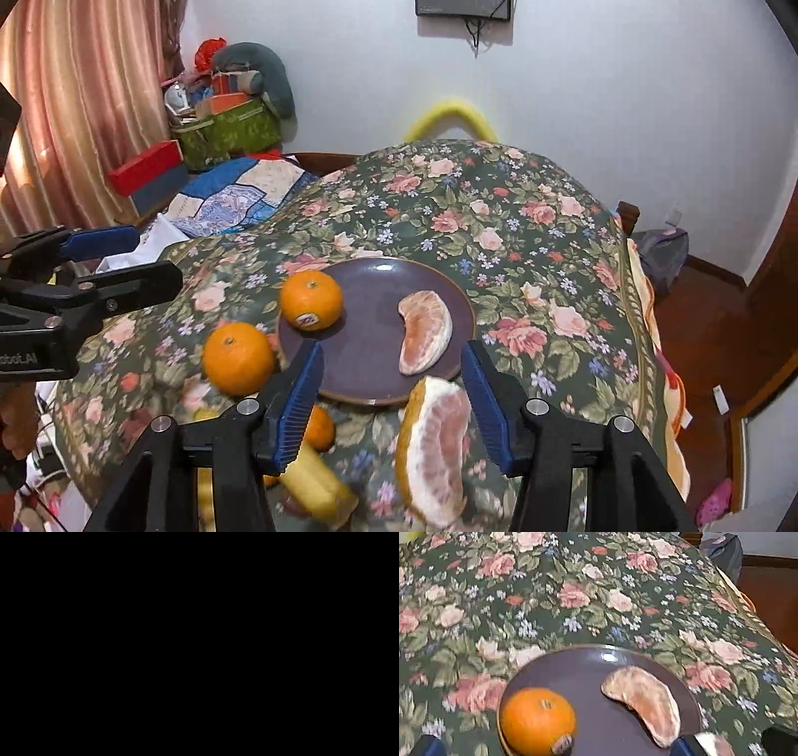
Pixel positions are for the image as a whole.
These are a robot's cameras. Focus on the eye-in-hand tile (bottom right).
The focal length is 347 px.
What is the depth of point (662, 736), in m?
0.300
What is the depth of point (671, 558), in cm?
60.6
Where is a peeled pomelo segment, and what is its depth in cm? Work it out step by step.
Pixel: (645, 704)
Edge pixels: (635, 713), (664, 683)
Size in the image = √((664 - 635)² + (713 - 683)²) = 42 px
Real size ≈ 4.1 cm
Distance = focal length × real size / size in the image = 347 × 4.1 / 42 = 33.9 cm
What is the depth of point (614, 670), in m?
0.378
